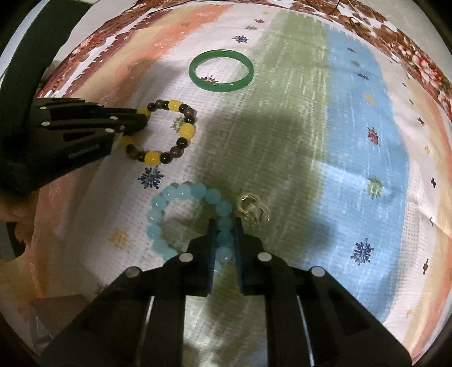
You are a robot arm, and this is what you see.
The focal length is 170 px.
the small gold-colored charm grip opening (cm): 1.7
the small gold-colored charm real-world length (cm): 2.5
